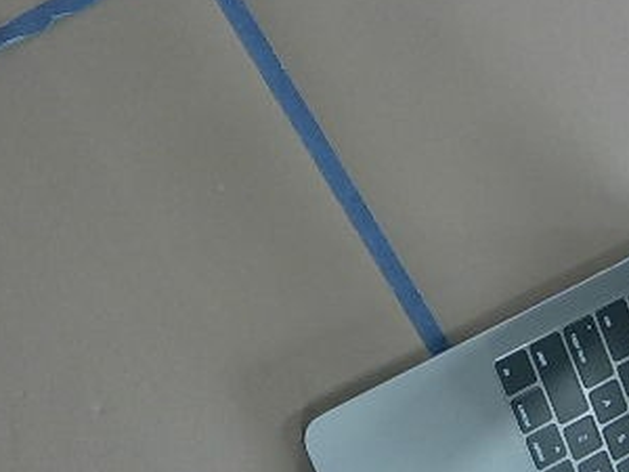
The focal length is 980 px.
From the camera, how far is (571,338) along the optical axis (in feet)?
1.458

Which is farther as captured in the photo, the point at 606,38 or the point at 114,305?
the point at 606,38

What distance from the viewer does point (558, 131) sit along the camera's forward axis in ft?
1.469

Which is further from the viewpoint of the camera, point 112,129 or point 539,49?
point 539,49

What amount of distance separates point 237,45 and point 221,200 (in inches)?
2.53

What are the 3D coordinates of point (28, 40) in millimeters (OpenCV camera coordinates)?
(-110, -75, 389)

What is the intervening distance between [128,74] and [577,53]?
203 millimetres

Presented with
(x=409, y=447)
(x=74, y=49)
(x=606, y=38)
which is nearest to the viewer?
(x=74, y=49)

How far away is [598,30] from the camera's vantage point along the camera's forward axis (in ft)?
1.487

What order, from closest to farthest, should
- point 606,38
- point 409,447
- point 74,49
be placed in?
point 74,49
point 409,447
point 606,38

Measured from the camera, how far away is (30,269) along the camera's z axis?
388mm

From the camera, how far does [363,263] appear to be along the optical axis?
42.3cm

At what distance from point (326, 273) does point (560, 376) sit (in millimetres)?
122

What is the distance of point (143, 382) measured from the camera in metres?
0.399

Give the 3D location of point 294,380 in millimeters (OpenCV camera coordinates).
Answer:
(-8, 62, 415)

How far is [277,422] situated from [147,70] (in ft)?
0.508

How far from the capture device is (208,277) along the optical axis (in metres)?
0.406

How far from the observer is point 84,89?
39.4 cm

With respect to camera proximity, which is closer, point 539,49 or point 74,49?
point 74,49

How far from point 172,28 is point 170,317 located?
11.7 cm

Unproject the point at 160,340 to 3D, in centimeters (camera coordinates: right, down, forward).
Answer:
(-6.3, 4.3, 40.1)

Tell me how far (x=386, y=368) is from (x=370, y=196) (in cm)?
7.6

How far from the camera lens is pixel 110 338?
1.299 ft
